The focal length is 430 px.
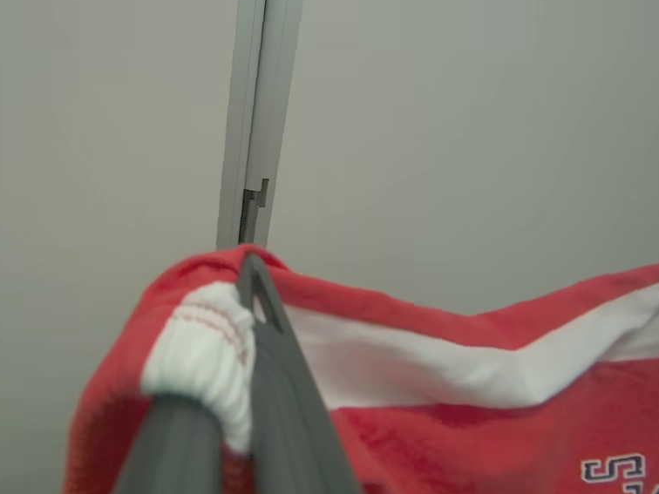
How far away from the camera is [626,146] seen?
82.9 centimetres

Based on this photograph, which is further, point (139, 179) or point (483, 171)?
point (483, 171)

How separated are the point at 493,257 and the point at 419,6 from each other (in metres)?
0.415

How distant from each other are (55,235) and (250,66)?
25.6cm

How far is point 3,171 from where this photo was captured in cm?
32.7

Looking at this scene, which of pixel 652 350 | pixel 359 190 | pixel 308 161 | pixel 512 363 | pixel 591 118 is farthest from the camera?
pixel 591 118

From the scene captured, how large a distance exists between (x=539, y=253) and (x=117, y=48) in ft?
2.433

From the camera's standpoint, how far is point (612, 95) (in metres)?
0.750

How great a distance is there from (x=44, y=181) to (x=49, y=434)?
0.298m

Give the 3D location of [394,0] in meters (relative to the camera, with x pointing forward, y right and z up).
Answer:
(0.479, 0.071, 0.269)

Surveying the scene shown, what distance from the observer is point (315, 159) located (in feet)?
1.652

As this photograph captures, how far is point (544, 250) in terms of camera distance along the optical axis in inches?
32.35

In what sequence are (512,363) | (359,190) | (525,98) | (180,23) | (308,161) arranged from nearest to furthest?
1. (512,363)
2. (180,23)
3. (308,161)
4. (359,190)
5. (525,98)

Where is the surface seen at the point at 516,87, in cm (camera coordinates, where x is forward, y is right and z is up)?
(63.2, 25.3, 21.9)

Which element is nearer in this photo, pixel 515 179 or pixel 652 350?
pixel 652 350

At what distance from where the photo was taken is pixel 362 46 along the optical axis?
48.0 centimetres

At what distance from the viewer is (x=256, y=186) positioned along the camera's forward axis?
0.477m

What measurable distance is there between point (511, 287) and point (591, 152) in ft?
0.844

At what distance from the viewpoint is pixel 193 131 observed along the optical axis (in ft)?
1.348

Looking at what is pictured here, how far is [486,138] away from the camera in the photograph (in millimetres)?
638

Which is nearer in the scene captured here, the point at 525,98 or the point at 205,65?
the point at 205,65

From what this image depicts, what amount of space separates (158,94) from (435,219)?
16.58 inches

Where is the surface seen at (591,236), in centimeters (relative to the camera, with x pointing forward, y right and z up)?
(88.3, 47.9, 2.0)
